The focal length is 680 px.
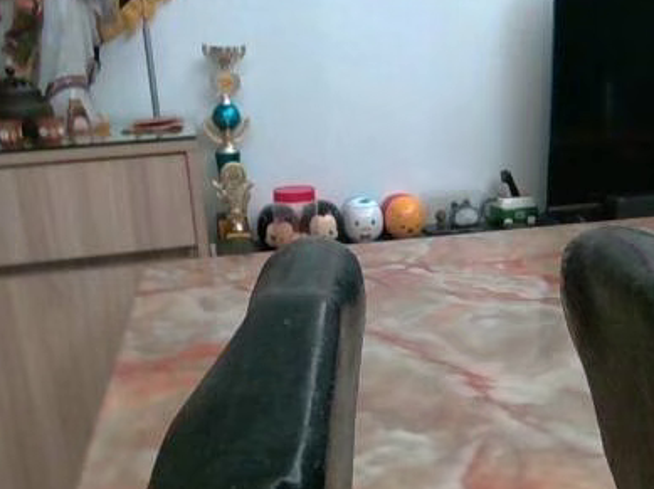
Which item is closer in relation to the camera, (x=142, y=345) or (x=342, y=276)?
(x=342, y=276)

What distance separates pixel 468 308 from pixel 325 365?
66.2 centimetres

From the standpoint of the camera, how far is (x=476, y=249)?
0.933 meters

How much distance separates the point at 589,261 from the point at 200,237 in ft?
3.239

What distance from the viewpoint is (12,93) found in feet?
3.444

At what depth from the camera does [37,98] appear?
3.521ft

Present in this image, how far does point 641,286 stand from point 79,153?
1.000 meters

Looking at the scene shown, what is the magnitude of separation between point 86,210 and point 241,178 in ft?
1.681

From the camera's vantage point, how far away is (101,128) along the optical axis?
1242 millimetres

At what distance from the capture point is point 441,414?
1.629 ft

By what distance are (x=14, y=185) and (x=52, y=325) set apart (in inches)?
8.57

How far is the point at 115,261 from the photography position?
1.045 m

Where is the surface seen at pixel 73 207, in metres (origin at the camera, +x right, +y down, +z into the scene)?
(-0.371, -0.054, 1.007)

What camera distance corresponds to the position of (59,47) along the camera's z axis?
122.5 centimetres

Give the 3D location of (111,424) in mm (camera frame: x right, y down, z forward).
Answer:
(-164, 137, 519)

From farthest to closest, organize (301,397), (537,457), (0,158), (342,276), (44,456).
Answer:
(44,456)
(0,158)
(537,457)
(342,276)
(301,397)

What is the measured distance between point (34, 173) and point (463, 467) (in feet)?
2.594

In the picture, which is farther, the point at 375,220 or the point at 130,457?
the point at 375,220

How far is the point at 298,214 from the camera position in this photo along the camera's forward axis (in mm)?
1484

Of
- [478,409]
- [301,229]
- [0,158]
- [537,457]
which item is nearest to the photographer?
[537,457]

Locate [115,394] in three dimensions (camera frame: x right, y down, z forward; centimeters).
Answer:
(-17.7, 12.5, 56.9)

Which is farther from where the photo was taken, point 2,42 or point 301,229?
point 301,229

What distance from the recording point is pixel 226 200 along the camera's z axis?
58.94 inches
